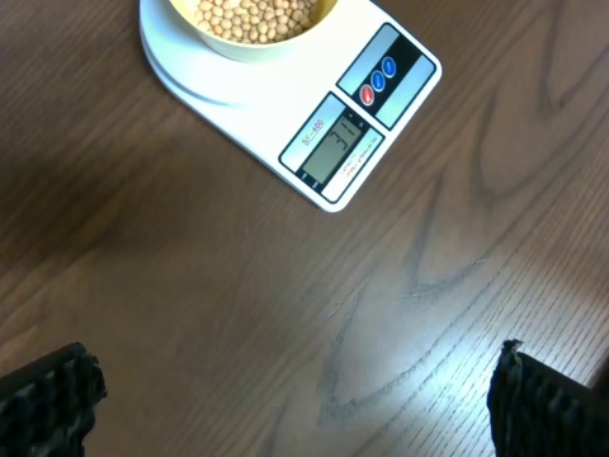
how far is the scale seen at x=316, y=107 off the gripper centerline, left or right?
right 1.3 centimetres
Report the horizontal and vertical correction that brings the gripper in line with the bowl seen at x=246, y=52.
left 3.3 centimetres; up 5.8 centimetres
Am I supposed to move up or down in my camera frame to point at the scale?
up
How far forward is the bowl, measured from the fingertips along where the gripper points?
21.2 centimetres
